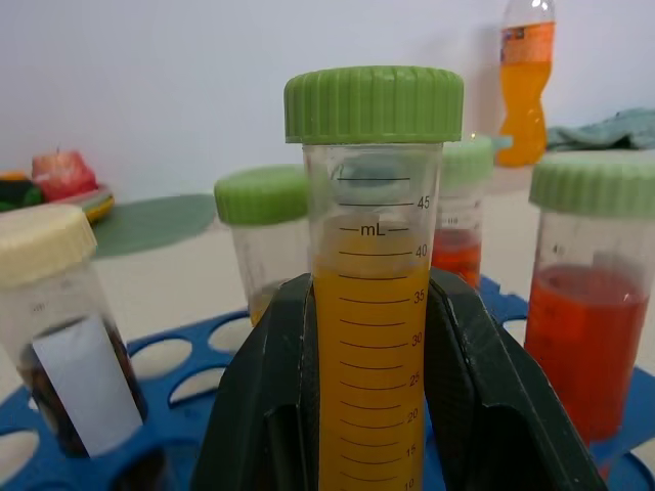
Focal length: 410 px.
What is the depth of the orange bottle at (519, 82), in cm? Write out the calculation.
Actual span ≈ 5.3 cm
Edge pixels: (502, 81), (546, 84)
Span in the image = √((546 − 502)² + (84 − 81)²) = 44 px
Distance = focal length × actual span ÷ span in the image = 410 × 5.3 ÷ 44 = 49.4 cm
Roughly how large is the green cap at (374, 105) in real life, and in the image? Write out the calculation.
Actual span ≈ 3.3 cm
Edge pixels: (285, 105), (462, 105)
Span in the image = 462 − 285 = 177 px
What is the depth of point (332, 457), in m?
0.09
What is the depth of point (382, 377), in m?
0.08
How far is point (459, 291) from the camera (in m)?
0.08
